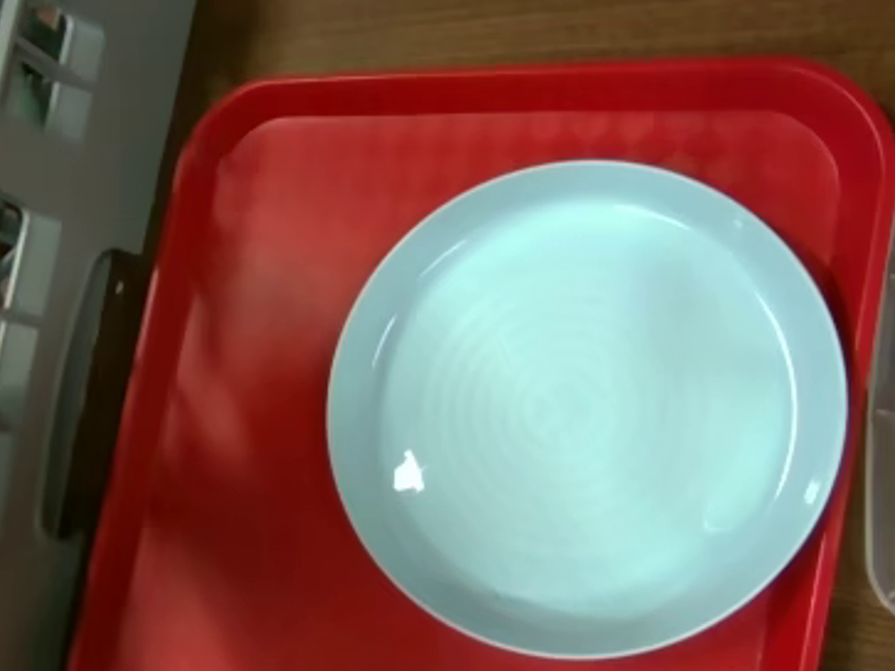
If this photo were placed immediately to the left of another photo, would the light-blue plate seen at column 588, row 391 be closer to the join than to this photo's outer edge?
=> yes
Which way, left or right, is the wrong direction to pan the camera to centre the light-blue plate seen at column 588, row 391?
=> left
